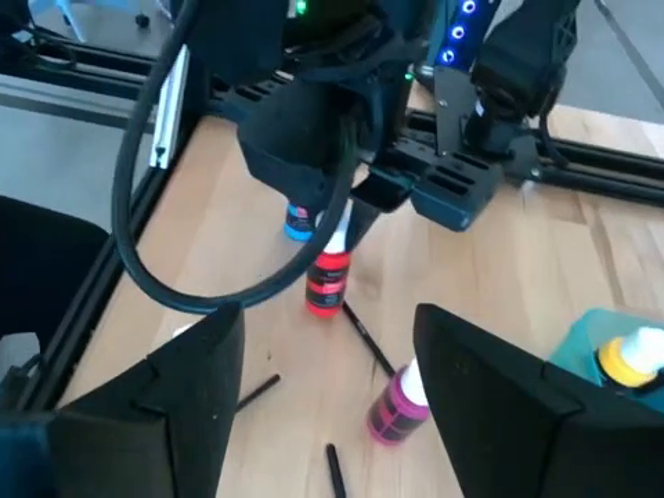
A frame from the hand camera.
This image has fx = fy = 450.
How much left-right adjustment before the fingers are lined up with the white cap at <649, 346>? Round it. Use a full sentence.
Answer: The left/right gap between the gripper fingers and the white cap at <649, 346> measures 23 centimeters to the right.
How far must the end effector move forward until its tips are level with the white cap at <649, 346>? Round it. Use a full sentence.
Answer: The fingertips would draw even with the white cap at <649, 346> after a forward move of 16 centimeters.
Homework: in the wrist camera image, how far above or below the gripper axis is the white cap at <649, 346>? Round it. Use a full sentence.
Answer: The up/down move of the end effector in its own frame that lines it up with the white cap at <649, 346> is 11 centimeters down.
